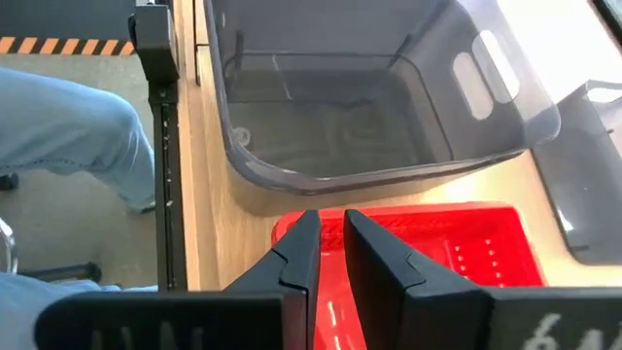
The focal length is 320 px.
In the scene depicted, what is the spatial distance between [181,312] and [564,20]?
722 mm

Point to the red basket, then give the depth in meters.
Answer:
[457,242], 0.224 meters

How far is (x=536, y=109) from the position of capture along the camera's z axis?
0.197 meters

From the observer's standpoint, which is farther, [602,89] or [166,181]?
[602,89]

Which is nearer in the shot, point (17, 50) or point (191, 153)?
point (191, 153)

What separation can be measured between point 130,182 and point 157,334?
0.771 metres

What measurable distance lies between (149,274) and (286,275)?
105.0 centimetres

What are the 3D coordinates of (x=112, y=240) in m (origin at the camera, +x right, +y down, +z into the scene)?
(-0.608, 0.204, 0.958)

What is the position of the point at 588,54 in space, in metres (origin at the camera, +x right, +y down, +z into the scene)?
(0.454, -0.195, 0.511)

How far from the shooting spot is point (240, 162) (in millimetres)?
144

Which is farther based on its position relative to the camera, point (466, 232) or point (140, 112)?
point (140, 112)

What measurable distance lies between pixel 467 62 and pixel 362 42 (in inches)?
3.31

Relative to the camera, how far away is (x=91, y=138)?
0.501m

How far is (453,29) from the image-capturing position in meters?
0.246

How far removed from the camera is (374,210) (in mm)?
173

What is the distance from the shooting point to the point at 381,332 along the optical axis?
0.073 meters

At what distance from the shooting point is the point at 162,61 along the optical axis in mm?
260

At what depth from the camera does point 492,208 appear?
0.624ft
